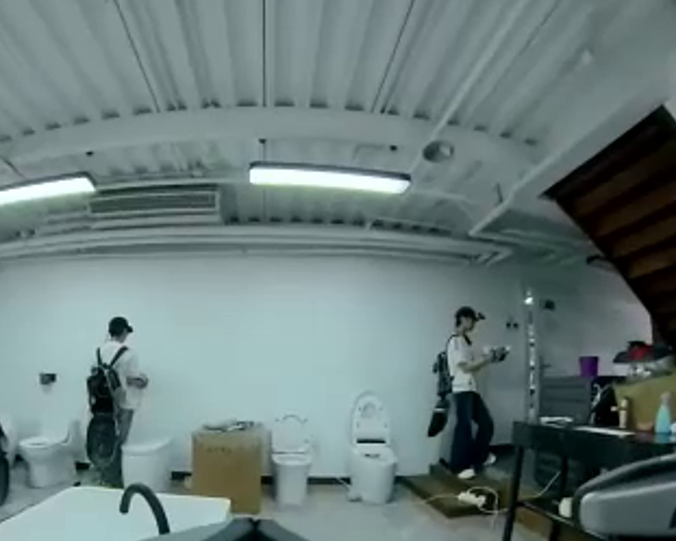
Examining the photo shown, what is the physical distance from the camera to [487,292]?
4.001 meters

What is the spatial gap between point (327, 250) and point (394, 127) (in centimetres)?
155.5

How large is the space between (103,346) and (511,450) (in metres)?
4.474

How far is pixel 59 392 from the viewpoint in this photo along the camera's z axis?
7.913 feet

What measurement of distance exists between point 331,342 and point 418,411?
1.188m

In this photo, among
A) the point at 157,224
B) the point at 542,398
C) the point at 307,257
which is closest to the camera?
the point at 542,398

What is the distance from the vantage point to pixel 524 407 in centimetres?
367.4

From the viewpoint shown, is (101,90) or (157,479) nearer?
(101,90)

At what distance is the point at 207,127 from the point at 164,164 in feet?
2.398

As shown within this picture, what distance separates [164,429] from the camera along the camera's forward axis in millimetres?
2577

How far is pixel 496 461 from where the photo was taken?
3.102 meters

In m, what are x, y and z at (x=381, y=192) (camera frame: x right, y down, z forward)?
(0.403, -0.720, 3.201)

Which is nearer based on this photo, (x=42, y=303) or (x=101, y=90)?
(x=101, y=90)

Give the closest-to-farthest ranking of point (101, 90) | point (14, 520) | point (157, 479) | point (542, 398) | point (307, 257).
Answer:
point (14, 520) → point (101, 90) → point (157, 479) → point (542, 398) → point (307, 257)

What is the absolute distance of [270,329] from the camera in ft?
10.521

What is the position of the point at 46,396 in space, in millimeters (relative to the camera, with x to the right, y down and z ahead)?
(-2984, 1142, 2351)

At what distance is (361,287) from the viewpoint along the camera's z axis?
11.828ft

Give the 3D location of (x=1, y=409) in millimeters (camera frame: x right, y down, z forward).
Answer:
(-3603, 1273, 2129)

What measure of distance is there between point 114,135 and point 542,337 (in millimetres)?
4818

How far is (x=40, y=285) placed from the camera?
9.021ft

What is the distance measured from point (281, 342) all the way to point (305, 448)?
1.077 m

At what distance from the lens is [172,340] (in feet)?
9.589
